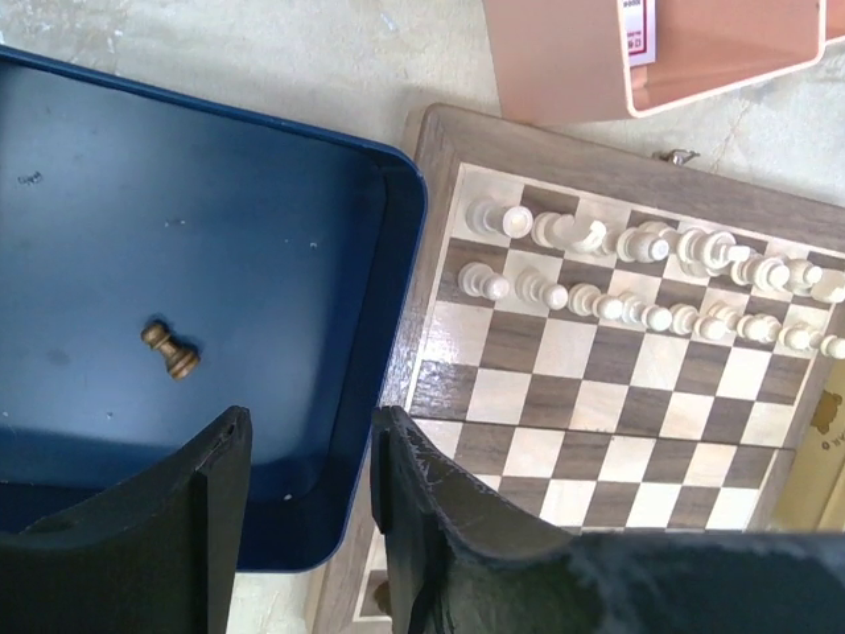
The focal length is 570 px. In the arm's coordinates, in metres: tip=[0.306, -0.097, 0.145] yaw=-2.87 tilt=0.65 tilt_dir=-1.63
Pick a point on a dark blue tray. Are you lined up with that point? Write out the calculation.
Dark blue tray: at (97, 204)
Where the gripper would land if lowered straight down: (268, 316)
Gap right in the image ≈ -0.071 m
Gap up in the image ≈ 0.053 m
Image right, in the arm's axes = (cos(yaw), sin(yaw)) = (cos(-2.87), sin(-2.87)) = (-0.963, -0.268)
Image up, in the arm's axes = (-sin(yaw), cos(yaw)) = (0.268, -0.963)
Move = gap right × image right + gap up × image up = -0.071 × (-0.963, -0.268) + 0.053 × (0.268, -0.963) = (0.083, -0.032) m
New position = tip + move = (0.306, -0.097) + (0.083, -0.032) = (0.389, -0.129) m
Length of the move = √(0.083² + (-0.032)²) = 0.089 m
Lined up (within 0.02 m)? 0.089 ≥ 0.02, so no
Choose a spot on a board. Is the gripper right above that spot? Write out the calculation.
Board: at (626, 428)
Where the gripper would land if lowered straight down: (268, 316)
Gap right in the image ≈ 0.192 m
Gap up in the image ≈ -0.068 m
Image right, in the arm's axes = (cos(yaw), sin(yaw)) = (cos(-2.87), sin(-2.87)) = (-0.963, -0.268)
Image up, in the arm's axes = (-sin(yaw), cos(yaw)) = (0.268, -0.963)
Move = gap right × image right + gap up × image up = 0.192 × (-0.963, -0.268) + (-0.068) × (0.268, -0.963) = (-0.203, 0.014) m
New position = tip + move = (0.306, -0.097) + (-0.203, 0.014) = (0.103, -0.083) m
Length of the move = √((-0.203)² + 0.014²) = 0.203 m
Lined up (within 0.02 m)? 0.203 ≥ 0.02, so no
